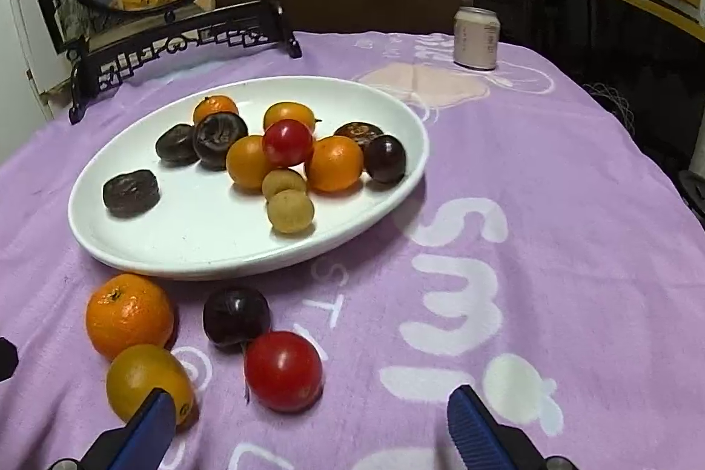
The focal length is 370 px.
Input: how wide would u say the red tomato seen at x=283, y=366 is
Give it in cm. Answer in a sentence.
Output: From the image, the width of the red tomato seen at x=283, y=366 is estimated at 3.0 centimetres.
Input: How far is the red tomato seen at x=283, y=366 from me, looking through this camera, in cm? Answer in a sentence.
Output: Relative to the camera, the red tomato seen at x=283, y=366 sits at a depth of 13.4 centimetres.
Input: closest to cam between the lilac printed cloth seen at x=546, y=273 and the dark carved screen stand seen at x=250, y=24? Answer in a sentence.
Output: Weighing the lilac printed cloth seen at x=546, y=273 against the dark carved screen stand seen at x=250, y=24 for camera distance, the nearer is the lilac printed cloth.
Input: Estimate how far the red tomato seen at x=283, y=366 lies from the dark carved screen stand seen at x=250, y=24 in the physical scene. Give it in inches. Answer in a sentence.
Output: As the crow flies, the dark carved screen stand seen at x=250, y=24 to the red tomato seen at x=283, y=366 is 23.9 inches.
